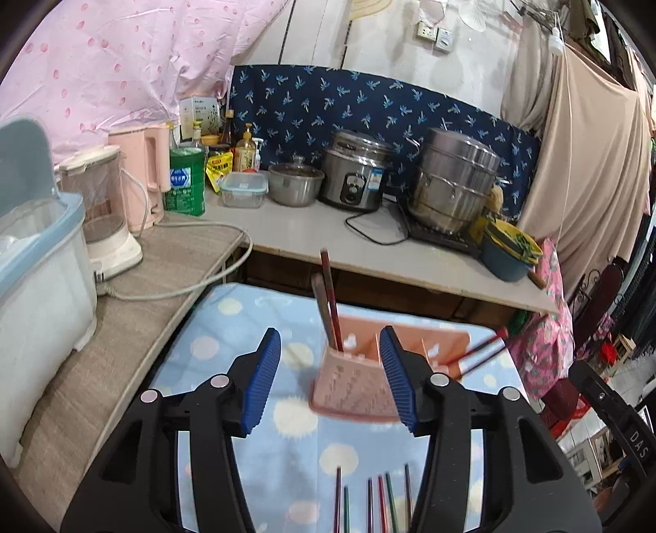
The desk @ [254, 312] — depth? (in inches) Reply in plain English.

It's about 17.7 inches away.

Would you say the pink holder @ [353, 390] sits under 20 inches away from the camera?

yes

Tell me the distance from the viewpoint to the surface at [408, 104]. (in inches) Reply in plain English.

About 32.8 inches.

Please give distance of the pink holder @ [353, 390] from the desk @ [254, 312]. (in inches) Reply in plain English.

It comes to 10.0 inches.

What is the Euclidean distance between the surface at [182, 455] and the surface at [177, 379]? (in inches) Reply in plain English.

Around 4.7 inches.

Report the depth value at the surface at [390, 433]. (in inches) Reply in plain English.

Its depth is about 11.6 inches.

What's the depth to the surface at [177, 379]? (in inches) Reply in plain English.

The depth is 11.6 inches.

Estimate the depth separation of the surface at [372, 413] relative to the surface at [182, 455]. (in inches) Reply in plain English.

Looks like 3.6 inches.

